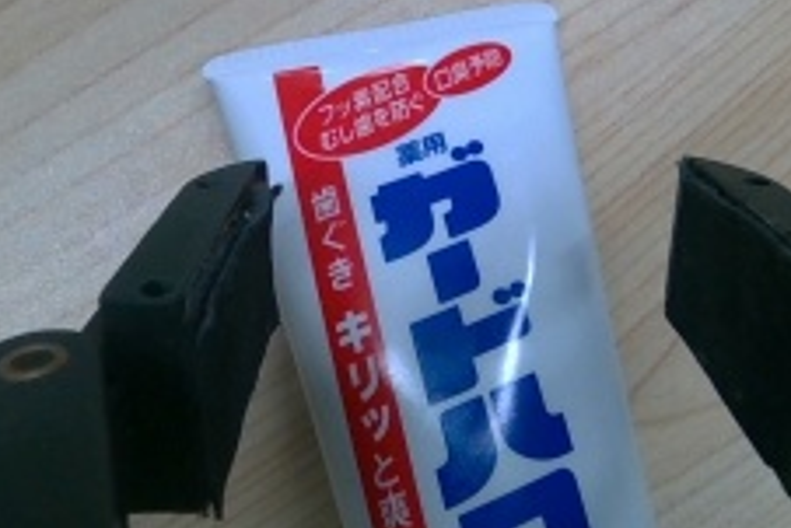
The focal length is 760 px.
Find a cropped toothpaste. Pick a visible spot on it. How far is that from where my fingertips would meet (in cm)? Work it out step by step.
Where the fingertips would meet: at (457, 222), depth ~ 11.4 cm
Cropped toothpaste: at (404, 124), depth ~ 12.1 cm
Forward = object depth - fingertip depth = 12.1 - 11.4 = 0.7 cm
Right of the fingertips ~ -0.8 cm
Down from the fingertips ~ -1.5 cm
Straight-line distance = sqrt(forward**2 + right**2 + down**2) = sqrt(0.7**2 + (-0.8)**2 + (-1.5)**2) = 1.8 cm
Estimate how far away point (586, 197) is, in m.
0.126
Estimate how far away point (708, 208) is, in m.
0.090
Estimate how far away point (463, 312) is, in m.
0.111
